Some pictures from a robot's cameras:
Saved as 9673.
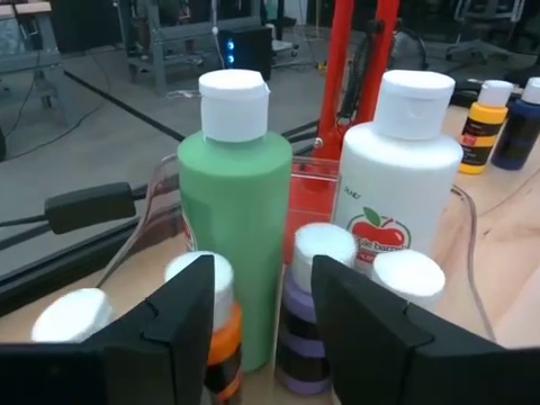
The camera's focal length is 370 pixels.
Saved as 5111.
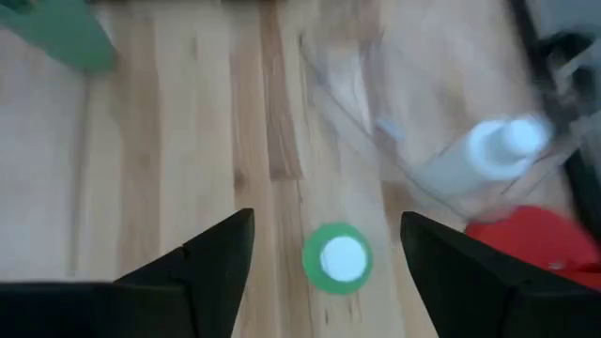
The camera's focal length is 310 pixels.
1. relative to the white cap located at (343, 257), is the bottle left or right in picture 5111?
right
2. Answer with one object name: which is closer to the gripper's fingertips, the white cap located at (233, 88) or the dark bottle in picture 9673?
white cap
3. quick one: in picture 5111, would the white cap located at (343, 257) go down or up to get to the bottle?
up
